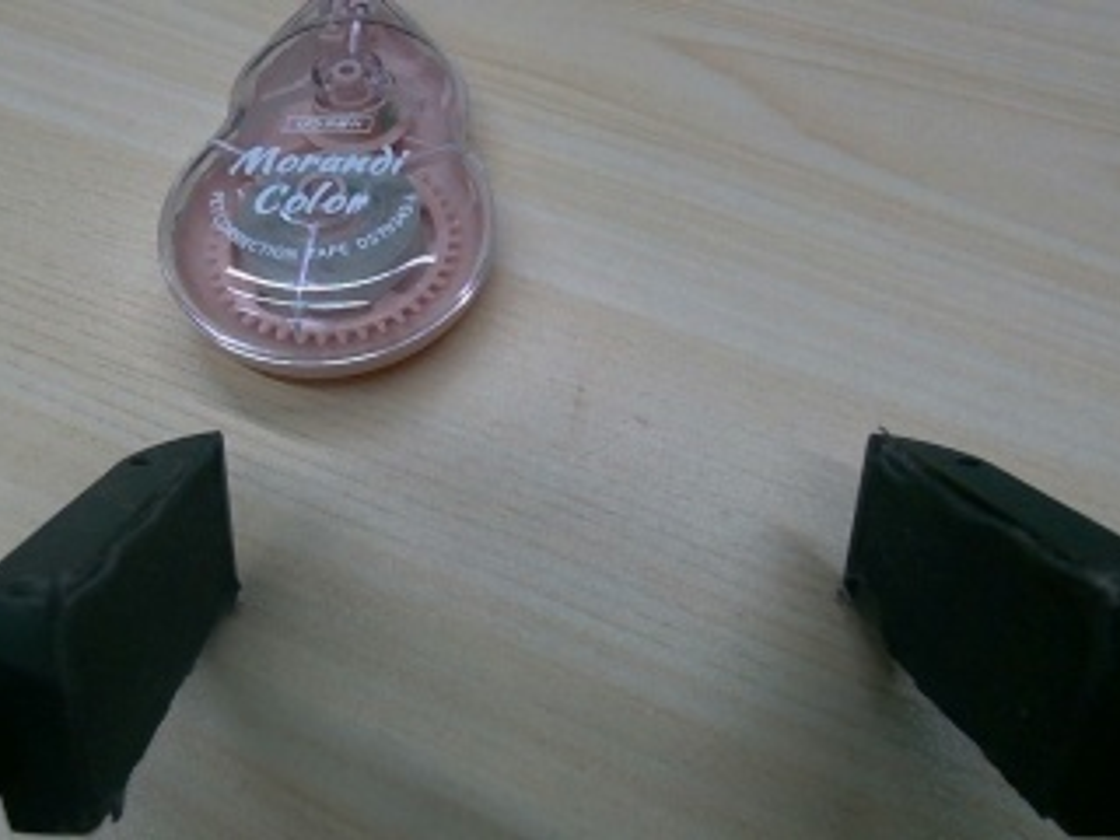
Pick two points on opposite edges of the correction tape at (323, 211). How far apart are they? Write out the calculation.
True span: about 5.0 cm
Opposite edges: (224, 126), (485, 283)
Apparent span = sqrt((485 - 224)^2 + (283 - 126)^2) = 305 px
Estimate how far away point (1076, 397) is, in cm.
11.8
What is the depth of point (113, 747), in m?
0.064
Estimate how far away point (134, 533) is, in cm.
6.7
